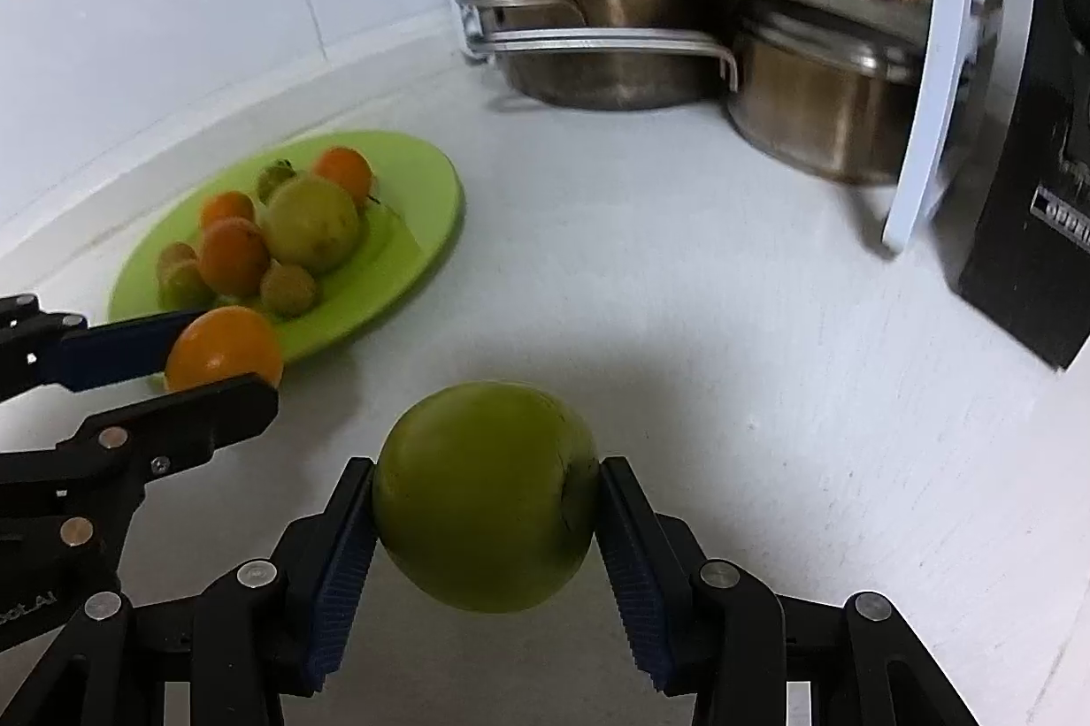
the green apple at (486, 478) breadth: 1.7 in
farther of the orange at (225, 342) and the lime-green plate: the lime-green plate
